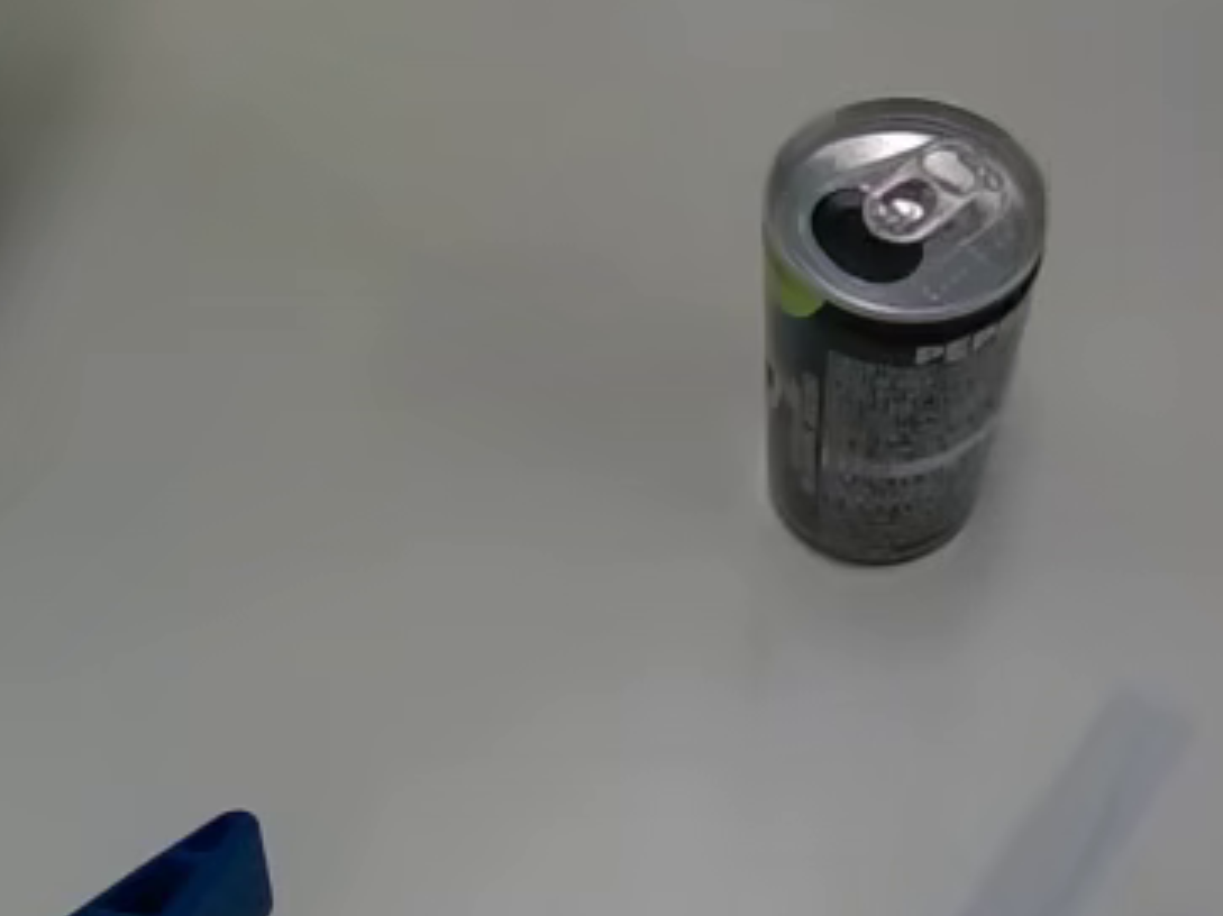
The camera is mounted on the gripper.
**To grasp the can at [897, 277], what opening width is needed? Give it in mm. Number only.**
47

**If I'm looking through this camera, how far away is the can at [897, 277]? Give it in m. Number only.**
0.234

